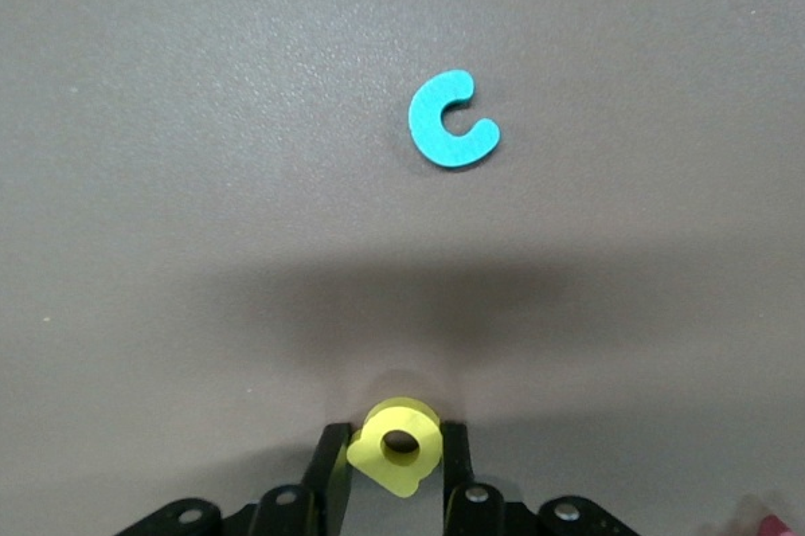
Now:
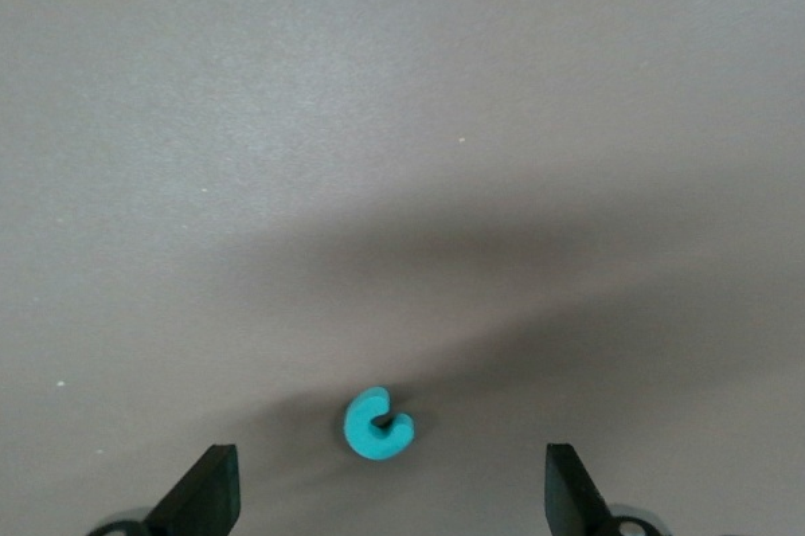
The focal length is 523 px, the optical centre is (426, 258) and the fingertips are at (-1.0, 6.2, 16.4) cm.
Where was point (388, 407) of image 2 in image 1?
[472, 91]
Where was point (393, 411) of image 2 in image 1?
[475, 110]
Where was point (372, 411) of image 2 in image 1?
[450, 93]
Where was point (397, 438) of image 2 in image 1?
[478, 139]
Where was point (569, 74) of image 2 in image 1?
out of view
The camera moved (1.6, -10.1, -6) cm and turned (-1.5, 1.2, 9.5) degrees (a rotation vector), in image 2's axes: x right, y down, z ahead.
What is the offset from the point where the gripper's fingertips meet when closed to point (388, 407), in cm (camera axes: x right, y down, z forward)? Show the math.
In image 1: (472, 91)
Lens distortion: small
Without the rotation = (472, 91) rotated by (1.5, -1.2, -9.5) degrees = (432, 72)
Shift in y = 72 − 407 = -335 px
Pixels from centre = 72 − 258 = -186 px
Depth = (focal length × move down − pixels from centre × move ahead) ÷ shift = (523 × (-10.1) − (-186) × (-6)) ÷ (-335) = (-5282.3 − 1116) ÷ (-335) = -6398.3 ÷ (-335) = 19.1 cm
Right of the camera = (x − centre x) × depth ÷ focal length = (388 − 426) × 19.1 ÷ 523 = -1.4 cm
Down from the camera = (y − centre y) × depth ÷ focal length = (407 − 258) × 19.1 ÷ 523 = 5.4 cm
From the fingertips = (right, down, depth) − fingertips = (-1.4, 5.4, 19.1) − (-1.0, 6.2, 16.4) = (-0.4, -0.8, 2.7) cm
Between the fingers? no
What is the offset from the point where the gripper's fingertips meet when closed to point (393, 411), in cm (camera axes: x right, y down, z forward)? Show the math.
In image 1: (475, 110)
Lens distortion: small
Without the rotation = (475, 110) rotated by (1.5, -1.2, -9.5) degrees = (438, 90)
Shift in y = 90 − 411 = -321 px
Pixels from centre = 90 − 258 = -168 px
Depth = (focal length × move down − pixels from centre × move ahead) ÷ shift = (523 × (-10.1) − (-168) × (-6)) ÷ (-321) = (-5282.3 − 1008) ÷ (-321) = -6290.3 ÷ (-321) = 19.6 cm
Right of the camera = (x − centre x) × depth ÷ focal length = (393 − 426) × 19.6 ÷ 523 = -1.2 cm
Down from the camera = (y − centre y) × depth ÷ focal length = (411 − 258) × 19.6 ÷ 523 = 5.7 cm
From the fingertips = (right, down, depth) − fingertips = (-1.2, 5.7, 19.6) − (-1.0, 6.2, 16.4) = (-0.2, -0.5, 3.2) cm
Between the fingers? no
